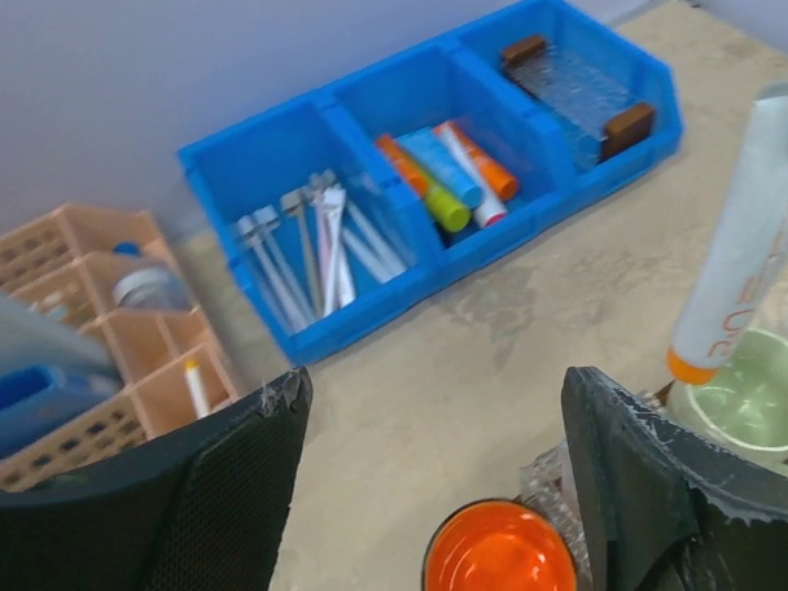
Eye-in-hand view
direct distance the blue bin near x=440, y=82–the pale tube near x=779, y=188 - 0.503 m
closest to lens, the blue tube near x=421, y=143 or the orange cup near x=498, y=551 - the orange cup
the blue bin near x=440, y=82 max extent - 0.455 m
